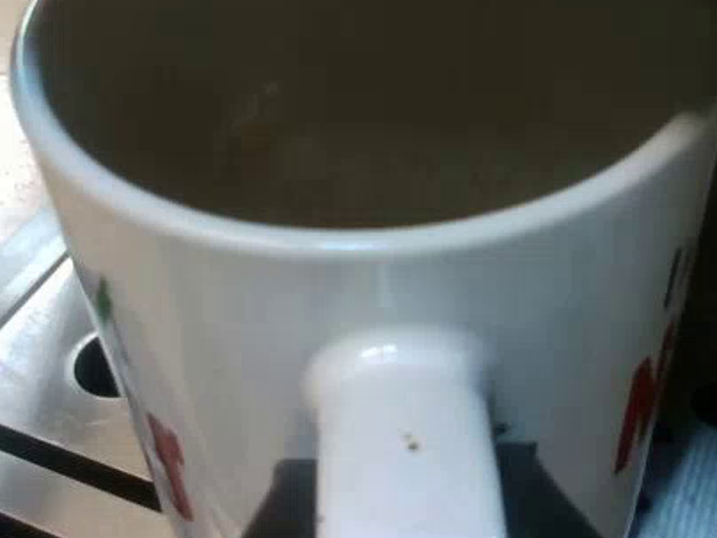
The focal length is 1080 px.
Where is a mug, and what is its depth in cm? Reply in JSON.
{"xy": [380, 352], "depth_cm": 10.5}
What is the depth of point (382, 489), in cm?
9.2
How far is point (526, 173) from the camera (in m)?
0.168
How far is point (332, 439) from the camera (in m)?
0.098
